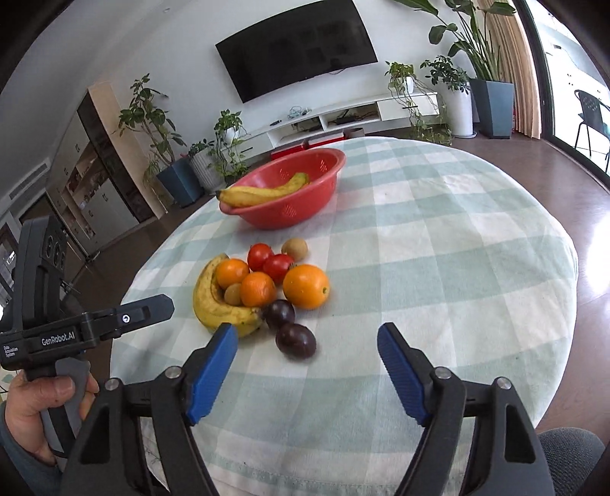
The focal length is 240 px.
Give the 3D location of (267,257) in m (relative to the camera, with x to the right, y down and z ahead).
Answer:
(-0.040, -0.008, 0.242)

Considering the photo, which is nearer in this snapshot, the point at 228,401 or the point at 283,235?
the point at 228,401

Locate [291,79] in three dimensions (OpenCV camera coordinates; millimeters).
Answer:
(-129, -1701, 1646)

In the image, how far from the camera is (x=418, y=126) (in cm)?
147.2

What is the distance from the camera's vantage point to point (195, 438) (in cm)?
13.2

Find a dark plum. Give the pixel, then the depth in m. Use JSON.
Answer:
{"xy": [295, 340], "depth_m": 0.157}

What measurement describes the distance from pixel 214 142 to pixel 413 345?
2.578 metres

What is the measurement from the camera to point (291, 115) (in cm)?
186.6

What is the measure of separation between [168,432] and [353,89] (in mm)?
2381

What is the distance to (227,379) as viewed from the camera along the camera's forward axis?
0.171 meters

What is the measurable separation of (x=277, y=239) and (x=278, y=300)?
128 mm

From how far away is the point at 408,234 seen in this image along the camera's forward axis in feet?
0.724

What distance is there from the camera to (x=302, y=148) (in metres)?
1.999

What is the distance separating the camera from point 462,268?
167 millimetres

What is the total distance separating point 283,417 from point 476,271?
188 millimetres

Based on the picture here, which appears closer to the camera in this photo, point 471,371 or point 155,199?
point 471,371

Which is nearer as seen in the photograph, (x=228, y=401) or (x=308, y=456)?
(x=308, y=456)

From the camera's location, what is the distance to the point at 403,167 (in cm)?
33.2
